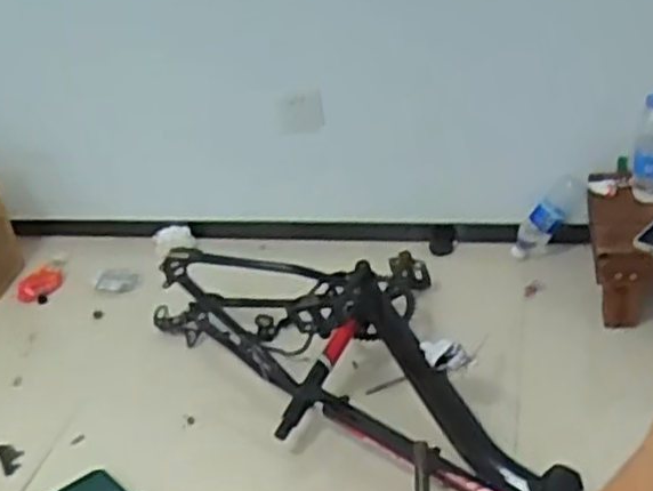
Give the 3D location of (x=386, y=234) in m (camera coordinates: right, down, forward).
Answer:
(0.135, -0.024, 1.842)

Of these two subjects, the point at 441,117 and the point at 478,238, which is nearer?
the point at 441,117

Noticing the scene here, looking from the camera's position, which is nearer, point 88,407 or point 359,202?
point 88,407

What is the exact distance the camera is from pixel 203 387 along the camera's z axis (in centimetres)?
157.3

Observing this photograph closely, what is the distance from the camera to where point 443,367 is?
131.7 cm

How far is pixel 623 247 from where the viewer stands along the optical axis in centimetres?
145.3

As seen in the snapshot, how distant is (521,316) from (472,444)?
39.2 cm

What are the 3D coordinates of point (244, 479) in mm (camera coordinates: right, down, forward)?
(-133, 382, 1352)

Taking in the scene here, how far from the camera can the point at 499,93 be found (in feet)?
4.953

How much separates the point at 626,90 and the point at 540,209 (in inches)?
12.55

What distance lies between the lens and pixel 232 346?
5.095ft

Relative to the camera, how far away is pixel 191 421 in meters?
1.453

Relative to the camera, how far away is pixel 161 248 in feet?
6.221

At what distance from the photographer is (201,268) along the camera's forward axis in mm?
1486

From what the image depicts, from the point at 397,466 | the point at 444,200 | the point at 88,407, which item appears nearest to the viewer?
the point at 397,466

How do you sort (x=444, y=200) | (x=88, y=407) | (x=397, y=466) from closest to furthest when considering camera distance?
1. (x=397, y=466)
2. (x=88, y=407)
3. (x=444, y=200)

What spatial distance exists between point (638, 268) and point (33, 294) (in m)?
1.225

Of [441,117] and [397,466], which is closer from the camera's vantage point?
[397,466]

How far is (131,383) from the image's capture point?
1535 millimetres

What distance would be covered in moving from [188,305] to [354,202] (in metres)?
0.417

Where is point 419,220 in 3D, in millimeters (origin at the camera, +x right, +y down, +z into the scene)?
(209, -55, 1829)

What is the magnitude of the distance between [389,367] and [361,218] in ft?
1.439

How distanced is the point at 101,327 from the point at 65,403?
22.6 centimetres
